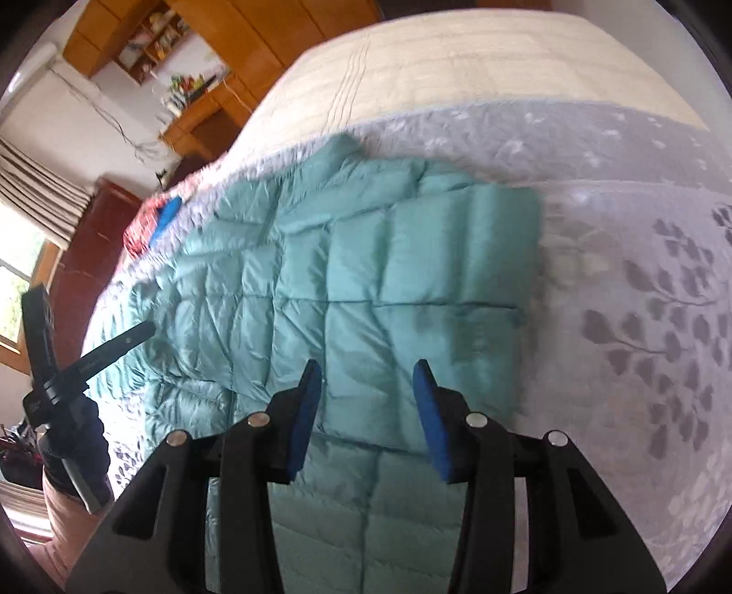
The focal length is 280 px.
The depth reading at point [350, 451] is 6 in.
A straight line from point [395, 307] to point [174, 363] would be 10 in long.
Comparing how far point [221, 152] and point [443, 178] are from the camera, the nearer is point [443, 178].
